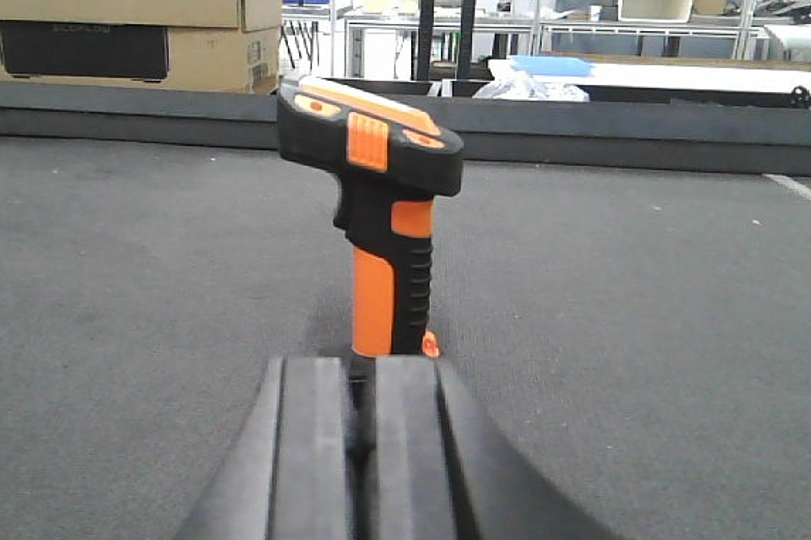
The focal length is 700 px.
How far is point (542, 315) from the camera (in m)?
0.527
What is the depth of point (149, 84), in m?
1.031
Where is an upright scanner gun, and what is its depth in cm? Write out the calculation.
Location: (377, 221)
Opposite edges: (370, 92), (370, 356)
Span in the image = 356 - 92 = 264 px
Actual span ~ 15.0 cm
Distance = focal length * actual span / span in the image = 700 * 15.0 / 264 = 39.8 cm
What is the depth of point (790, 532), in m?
0.324
